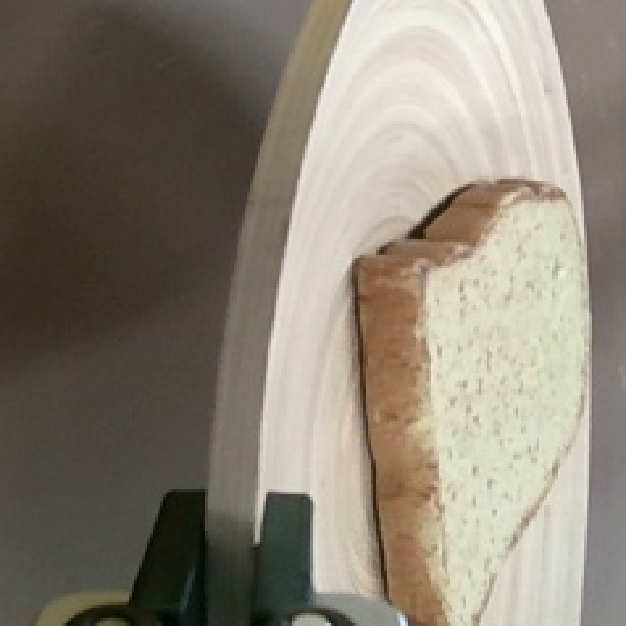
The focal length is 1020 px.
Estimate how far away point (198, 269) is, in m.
0.36
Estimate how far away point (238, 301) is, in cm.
15.5
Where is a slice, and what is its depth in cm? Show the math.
Location: (474, 306)
Endpoints: (464, 190), (493, 589)
Size in the image = sqrt((493 - 464)**2 + (589 - 190)**2) = 400 px
True size ~ 11.5 cm
Distance from the camera = focal length * true size / size in the image = 1020 * 11.5 / 400 = 29.3 cm
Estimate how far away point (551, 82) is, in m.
0.34
